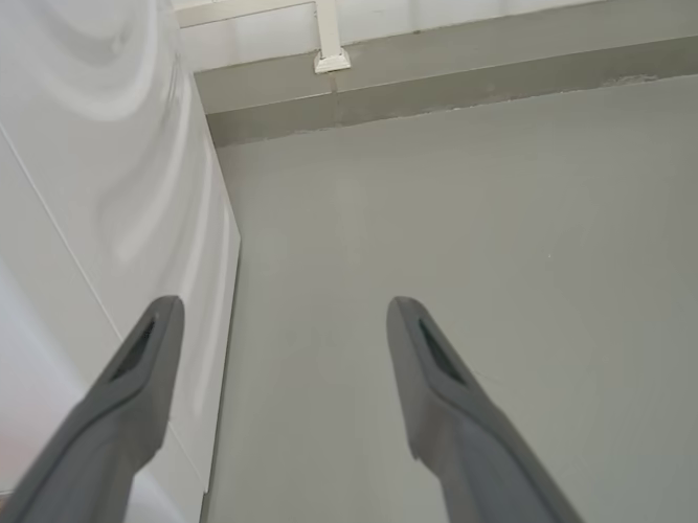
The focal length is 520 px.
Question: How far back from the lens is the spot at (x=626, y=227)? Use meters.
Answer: 0.755 m

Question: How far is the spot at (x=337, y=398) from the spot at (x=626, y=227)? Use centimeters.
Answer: 46.6 cm

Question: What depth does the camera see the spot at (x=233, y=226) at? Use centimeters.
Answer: 77.4 cm

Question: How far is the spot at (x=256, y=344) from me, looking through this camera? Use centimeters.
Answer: 64.7 cm

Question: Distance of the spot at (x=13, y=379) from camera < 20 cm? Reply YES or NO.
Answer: NO

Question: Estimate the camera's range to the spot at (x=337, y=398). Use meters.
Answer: 0.581 m

